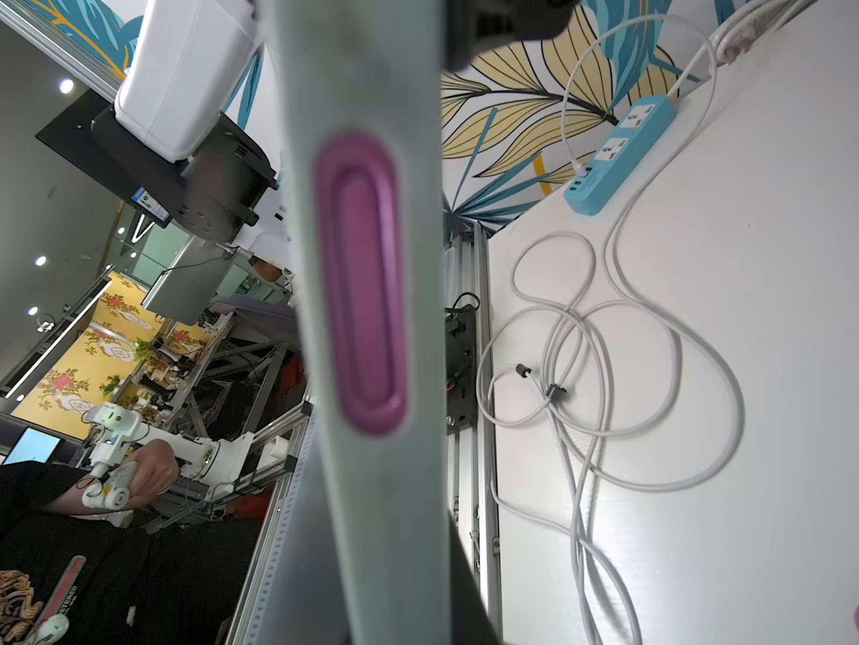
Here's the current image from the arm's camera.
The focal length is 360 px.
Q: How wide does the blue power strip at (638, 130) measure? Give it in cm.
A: about 5.2 centimetres
